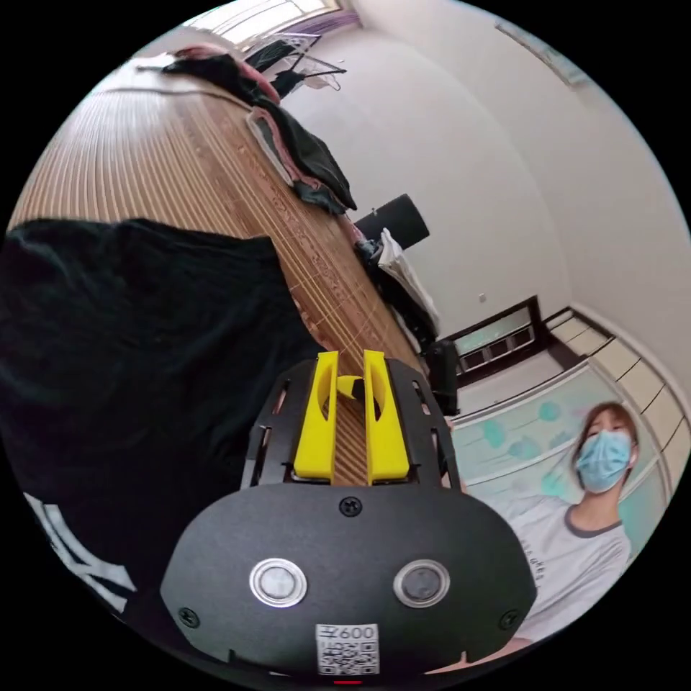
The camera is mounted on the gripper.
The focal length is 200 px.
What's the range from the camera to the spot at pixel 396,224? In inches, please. 81in
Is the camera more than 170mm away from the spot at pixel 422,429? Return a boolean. false
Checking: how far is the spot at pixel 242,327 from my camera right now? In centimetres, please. 22cm
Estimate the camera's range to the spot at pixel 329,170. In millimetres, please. 465mm
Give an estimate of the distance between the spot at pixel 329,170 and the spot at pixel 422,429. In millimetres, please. 703mm
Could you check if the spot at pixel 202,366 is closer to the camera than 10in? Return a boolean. true
